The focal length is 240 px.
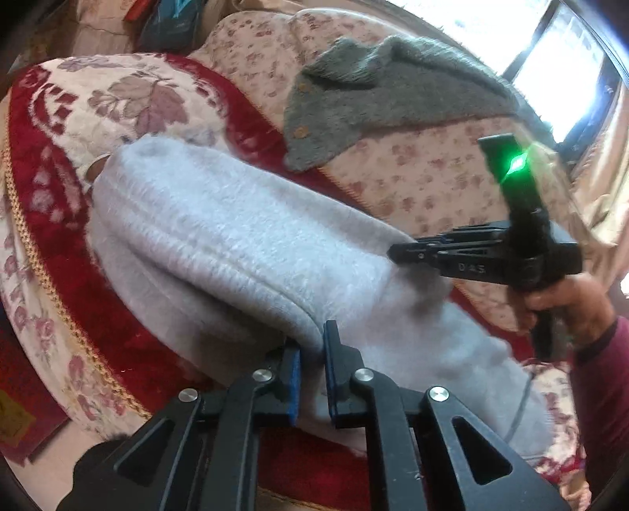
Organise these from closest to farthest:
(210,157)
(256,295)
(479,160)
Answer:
(256,295)
(210,157)
(479,160)

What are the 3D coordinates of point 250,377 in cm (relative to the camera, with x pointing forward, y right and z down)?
(7.6, -2.2, 4.0)

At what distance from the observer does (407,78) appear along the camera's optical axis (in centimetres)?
41.4

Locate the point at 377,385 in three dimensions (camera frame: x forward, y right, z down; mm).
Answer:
(71, 21, 40)

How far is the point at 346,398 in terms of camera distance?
0.071 meters

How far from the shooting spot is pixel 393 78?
0.419 m

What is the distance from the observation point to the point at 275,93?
1.489ft

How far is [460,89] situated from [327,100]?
1.143 ft

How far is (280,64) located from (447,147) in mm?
468

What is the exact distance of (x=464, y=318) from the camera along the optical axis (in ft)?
0.996

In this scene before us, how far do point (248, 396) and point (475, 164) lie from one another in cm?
66.2

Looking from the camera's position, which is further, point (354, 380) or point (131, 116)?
point (131, 116)

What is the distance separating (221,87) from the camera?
39.0 centimetres

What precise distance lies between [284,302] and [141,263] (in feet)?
0.345

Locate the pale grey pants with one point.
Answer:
(244, 244)

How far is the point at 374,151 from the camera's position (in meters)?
0.484

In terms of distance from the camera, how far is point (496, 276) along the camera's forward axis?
132mm

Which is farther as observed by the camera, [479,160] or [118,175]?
[479,160]
